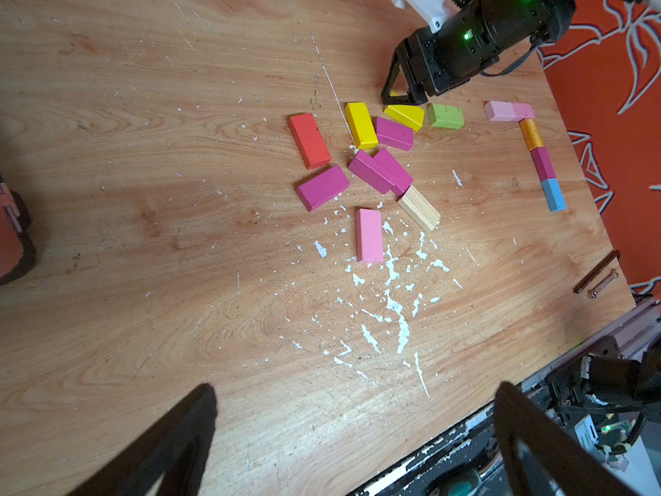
[request] Relative to my fingertips, how far to the side is the light pink block at (368, 218)?
[reply] 0.017 meters to the right
[request] Estimate the sideways and vertical offset of the green block at (445, 116) from the gripper's line of sight.
[reply] 0.142 meters to the right and 0.054 meters up
[request] What distance along the pointing axis separates the jaws from the light pink block at (368, 218)?
[reply] around 0.249 meters
